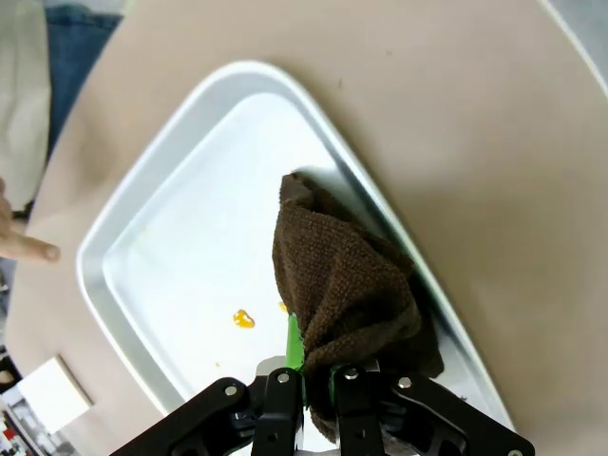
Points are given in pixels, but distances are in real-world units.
What's the spatial distance between point column 51, row 300 and point column 372, row 70? -> 50.1 centimetres
Let me know the depth of point column 142, row 333. -> 31.4 centimetres
Point column 592, row 162 or point column 51, row 300, which one's closer? -> point column 592, row 162
Measured from the camera, is point column 118, row 330 farther than point column 449, row 201? Return a boolean. -> true
Estimate the distance between the camera and point column 474, row 231. -> 17.6 centimetres
So how far is point column 142, row 333 from point column 592, row 162? -> 39.0 centimetres
How far does point column 372, row 70 lie from the point of view of this shot? -> 17.3 centimetres
